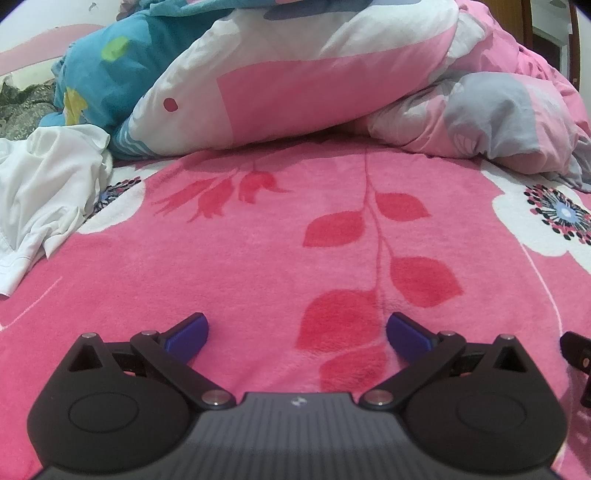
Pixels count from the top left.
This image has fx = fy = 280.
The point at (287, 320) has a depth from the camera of 140 millimeters.
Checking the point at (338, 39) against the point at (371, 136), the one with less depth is the point at (338, 39).
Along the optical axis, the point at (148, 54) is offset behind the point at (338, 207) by 58 millimeters.
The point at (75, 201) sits 239 millimeters from the camera.
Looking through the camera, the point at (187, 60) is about 233 millimeters away.
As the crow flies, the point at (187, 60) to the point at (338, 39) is 164 millimeters.
